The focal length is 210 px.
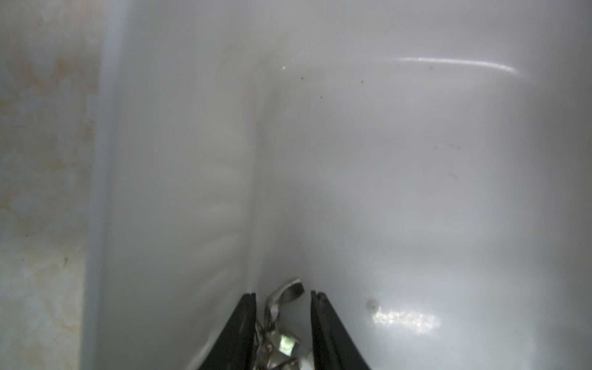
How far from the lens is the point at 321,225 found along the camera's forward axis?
10.1cm

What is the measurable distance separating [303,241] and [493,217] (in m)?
0.083

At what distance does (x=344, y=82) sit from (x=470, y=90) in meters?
0.053

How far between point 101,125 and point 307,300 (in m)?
0.149

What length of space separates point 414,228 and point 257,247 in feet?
0.245

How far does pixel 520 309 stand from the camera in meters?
0.087

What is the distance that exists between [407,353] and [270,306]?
0.219ft

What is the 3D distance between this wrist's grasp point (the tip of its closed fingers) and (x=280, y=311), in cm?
1.3

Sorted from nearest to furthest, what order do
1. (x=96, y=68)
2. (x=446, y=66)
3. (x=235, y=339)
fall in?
(x=235, y=339)
(x=446, y=66)
(x=96, y=68)

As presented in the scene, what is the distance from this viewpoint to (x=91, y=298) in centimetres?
12.4

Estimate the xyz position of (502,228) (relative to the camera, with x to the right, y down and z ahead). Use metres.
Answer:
(0.091, 0.017, 0.088)

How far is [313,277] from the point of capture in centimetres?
10.2

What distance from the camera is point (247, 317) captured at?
0.262 ft

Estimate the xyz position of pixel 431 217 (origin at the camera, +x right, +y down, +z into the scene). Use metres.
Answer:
(0.064, 0.013, 0.092)

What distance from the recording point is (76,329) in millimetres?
125

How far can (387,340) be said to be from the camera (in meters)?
0.097

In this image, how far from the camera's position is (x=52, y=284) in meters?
0.128

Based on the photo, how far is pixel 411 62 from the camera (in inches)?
3.65

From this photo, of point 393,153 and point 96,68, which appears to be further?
point 96,68

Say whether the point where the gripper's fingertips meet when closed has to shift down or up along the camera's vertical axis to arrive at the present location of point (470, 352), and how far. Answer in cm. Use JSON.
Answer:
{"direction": "down", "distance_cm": 1.8}

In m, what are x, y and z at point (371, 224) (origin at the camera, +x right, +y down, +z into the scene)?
(0.038, 0.017, 0.097)

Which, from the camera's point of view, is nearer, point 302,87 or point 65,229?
point 302,87

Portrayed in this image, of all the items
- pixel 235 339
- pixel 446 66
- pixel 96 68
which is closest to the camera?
pixel 235 339

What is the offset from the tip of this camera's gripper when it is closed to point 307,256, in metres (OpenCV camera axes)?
(0.009, -0.017, 0.008)

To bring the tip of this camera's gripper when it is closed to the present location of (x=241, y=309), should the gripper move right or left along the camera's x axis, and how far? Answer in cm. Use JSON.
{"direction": "left", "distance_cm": 1.9}

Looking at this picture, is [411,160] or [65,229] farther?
[65,229]

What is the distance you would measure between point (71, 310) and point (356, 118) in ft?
0.642
